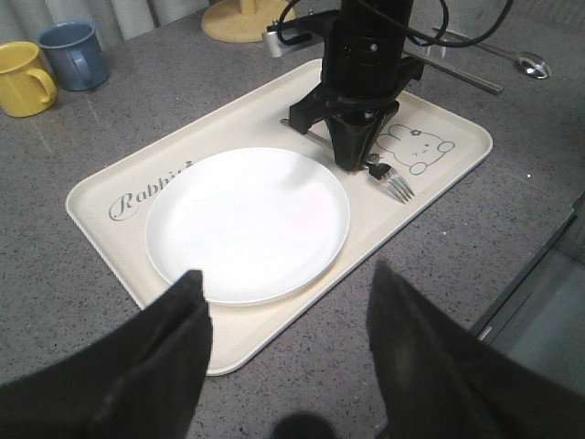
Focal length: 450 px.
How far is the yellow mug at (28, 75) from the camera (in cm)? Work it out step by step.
True span ≈ 9.0 cm
Edges: (28, 42), (28, 115)
Apparent span = 115 - 42 = 73 px
Distance from the camera = focal length × true span / apparent span = 450 × 9.0 / 73 = 55.5 cm
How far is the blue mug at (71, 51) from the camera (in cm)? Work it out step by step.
True span ≈ 9.2 cm
Edges: (63, 22), (81, 89)
Apparent span = √((81 - 63)² + (89 - 22)²) = 69 px
Distance from the camera = focal length × true span / apparent span = 450 × 9.2 / 69 = 60.0 cm
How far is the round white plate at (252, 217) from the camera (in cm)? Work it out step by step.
True span ≈ 18.0 cm
Edges: (149, 258), (345, 193)
Apparent span = √((345 - 149)² + (258 - 193)²) = 206 px
Distance from the camera = focal length × true span / apparent span = 450 × 18.0 / 206 = 39.3 cm
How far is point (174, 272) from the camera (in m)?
0.38
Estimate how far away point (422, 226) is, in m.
0.41
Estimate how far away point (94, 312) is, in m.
0.37
